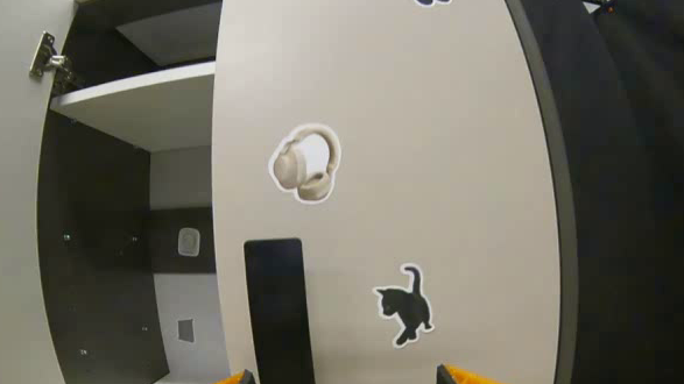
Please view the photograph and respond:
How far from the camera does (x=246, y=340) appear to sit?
23.4 cm

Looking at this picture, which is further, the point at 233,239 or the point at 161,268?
the point at 161,268

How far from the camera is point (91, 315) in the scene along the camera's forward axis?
1.233 feet

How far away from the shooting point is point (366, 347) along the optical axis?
0.24 meters

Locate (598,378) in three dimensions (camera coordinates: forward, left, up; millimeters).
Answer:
(626, -617, -503)

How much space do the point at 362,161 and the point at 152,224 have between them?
19.82 inches

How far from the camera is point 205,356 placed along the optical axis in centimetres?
58.1

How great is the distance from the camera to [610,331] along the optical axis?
2.133ft

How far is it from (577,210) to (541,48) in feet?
1.56

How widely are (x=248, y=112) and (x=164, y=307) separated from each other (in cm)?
50.7

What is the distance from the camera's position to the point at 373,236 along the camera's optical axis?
9.93 inches

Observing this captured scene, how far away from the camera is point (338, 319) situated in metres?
0.24

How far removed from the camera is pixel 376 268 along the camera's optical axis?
24.8 centimetres

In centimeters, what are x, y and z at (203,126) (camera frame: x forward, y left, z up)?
(49.1, 19.4, 10.6)

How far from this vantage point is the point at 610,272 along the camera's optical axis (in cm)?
68.0

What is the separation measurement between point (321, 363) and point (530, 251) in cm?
18.0

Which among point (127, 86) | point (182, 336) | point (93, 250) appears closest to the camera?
point (127, 86)

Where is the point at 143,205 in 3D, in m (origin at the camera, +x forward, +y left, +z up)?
(0.583, 0.344, -0.025)

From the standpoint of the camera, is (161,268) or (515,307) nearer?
(515,307)

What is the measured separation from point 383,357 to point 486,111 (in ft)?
0.73

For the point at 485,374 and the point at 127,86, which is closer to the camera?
the point at 485,374

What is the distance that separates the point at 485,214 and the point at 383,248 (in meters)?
0.08

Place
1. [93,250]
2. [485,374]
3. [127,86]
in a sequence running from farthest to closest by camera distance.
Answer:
1. [93,250]
2. [127,86]
3. [485,374]
